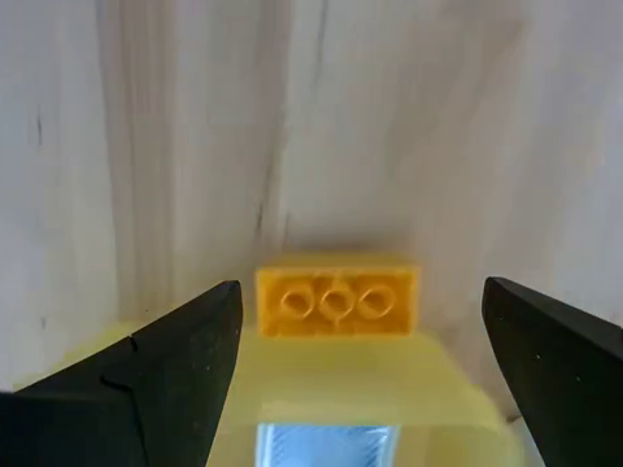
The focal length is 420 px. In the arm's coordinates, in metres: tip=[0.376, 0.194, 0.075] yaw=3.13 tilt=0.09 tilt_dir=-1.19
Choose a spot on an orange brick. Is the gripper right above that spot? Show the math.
Orange brick: at (338, 301)
Where the gripper would land: (364, 227)
Error right in the image ≈ -0.011 m
Error up in the image ≈ -0.025 m
Image right, in the arm's axes = (cos(yaw), sin(yaw)) = (cos(3.13), sin(3.13)) = (-1.000, 0.012)
Image up, in the arm's axes = (-sin(yaw), cos(yaw)) = (-0.012, -1.000)
Move = error right × image right + error up × image up = -0.011 × (-1.000, 0.012) + (-0.025) × (-0.012, -1.000) = (0.011, 0.025) m
New position = tip + move = (0.376, 0.194) + (0.011, 0.025) = (0.387, 0.219) m
Distance to move = √(0.011² + 0.025²) = 0.027 m
Lined up (within 0.02 m)? 0.027 ≥ 0.02, so no
